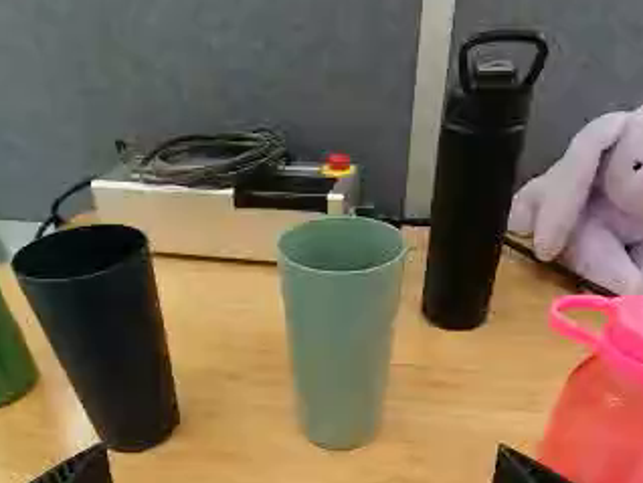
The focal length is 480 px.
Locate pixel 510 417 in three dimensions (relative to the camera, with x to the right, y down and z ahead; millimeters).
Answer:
(158, 146, 387)

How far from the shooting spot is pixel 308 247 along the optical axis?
36.0cm

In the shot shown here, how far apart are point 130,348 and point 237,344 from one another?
17.7cm

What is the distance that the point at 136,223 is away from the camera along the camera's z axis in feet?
2.094

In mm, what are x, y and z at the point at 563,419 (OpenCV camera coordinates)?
(136, 99, 261)

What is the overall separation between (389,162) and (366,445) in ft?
1.648

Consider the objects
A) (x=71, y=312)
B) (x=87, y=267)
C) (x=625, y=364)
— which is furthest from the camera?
(x=87, y=267)

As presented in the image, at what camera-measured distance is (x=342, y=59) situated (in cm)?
72.9

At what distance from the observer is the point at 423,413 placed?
1.282ft

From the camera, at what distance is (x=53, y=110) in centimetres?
81.6

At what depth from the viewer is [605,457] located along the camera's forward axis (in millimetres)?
240

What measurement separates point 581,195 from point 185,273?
0.459m

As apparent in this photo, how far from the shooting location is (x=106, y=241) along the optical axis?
1.156ft

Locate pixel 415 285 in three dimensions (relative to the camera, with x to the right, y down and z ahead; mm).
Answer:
(113, 55, 587)

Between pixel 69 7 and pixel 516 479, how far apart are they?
2.756 feet

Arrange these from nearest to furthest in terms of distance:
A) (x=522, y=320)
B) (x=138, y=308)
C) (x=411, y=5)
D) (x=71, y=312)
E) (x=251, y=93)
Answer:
(x=71, y=312)
(x=138, y=308)
(x=522, y=320)
(x=411, y=5)
(x=251, y=93)

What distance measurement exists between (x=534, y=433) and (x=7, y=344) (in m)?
0.445

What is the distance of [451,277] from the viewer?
0.481 metres

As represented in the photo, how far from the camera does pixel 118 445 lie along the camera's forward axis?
34.5 centimetres

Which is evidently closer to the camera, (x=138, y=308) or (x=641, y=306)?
(x=641, y=306)

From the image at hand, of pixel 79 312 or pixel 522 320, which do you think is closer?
pixel 79 312

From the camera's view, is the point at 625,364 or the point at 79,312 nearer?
the point at 625,364

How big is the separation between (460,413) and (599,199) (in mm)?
302
